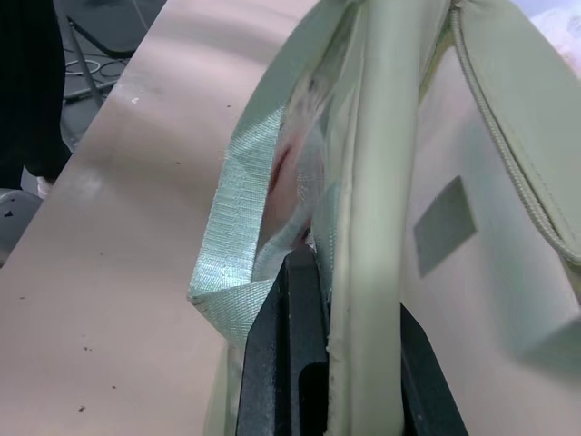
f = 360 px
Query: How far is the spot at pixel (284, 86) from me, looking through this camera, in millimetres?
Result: About 145 mm.
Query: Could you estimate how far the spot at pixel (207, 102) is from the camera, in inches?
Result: Estimated at 13.9 in.
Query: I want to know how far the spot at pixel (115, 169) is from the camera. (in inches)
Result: The depth is 10.8 in.
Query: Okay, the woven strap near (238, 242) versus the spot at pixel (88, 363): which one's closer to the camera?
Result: The woven strap near (238, 242) sits closer.
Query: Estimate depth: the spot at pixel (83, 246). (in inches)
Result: Close to 9.1 in.
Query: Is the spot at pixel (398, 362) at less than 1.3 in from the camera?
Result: Nope.
